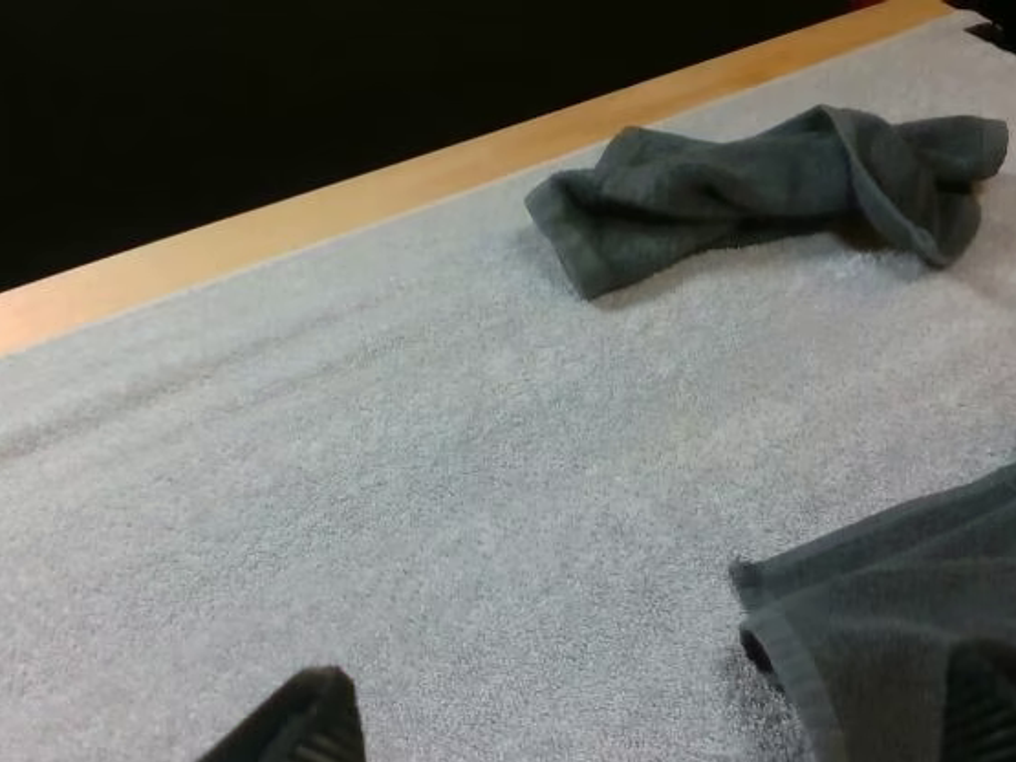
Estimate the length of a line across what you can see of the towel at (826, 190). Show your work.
Actual size ~ 26.3 cm
Edges: (532, 218), (992, 175)
Apparent size = sqrt((992 - 532)**2 + (218 - 175)**2) = 462 px
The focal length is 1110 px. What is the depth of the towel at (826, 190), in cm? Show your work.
Distance = focal length * actual size / apparent size = 1110 * 26.3 / 462 = 63.2 cm
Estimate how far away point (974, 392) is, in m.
0.54
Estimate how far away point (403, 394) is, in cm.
55.0
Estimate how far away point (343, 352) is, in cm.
57.2
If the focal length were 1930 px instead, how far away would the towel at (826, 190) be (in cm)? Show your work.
Distance = focal length * actual size / apparent size = 1930 * 26.3 / 462 = 109.9 cm
